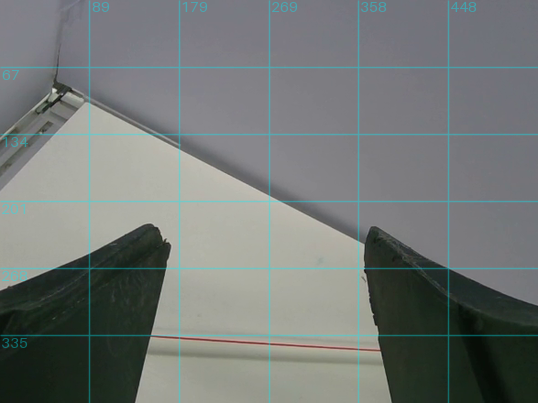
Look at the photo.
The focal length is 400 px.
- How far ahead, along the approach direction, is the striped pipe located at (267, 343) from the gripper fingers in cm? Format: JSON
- {"value_cm": 8.7}
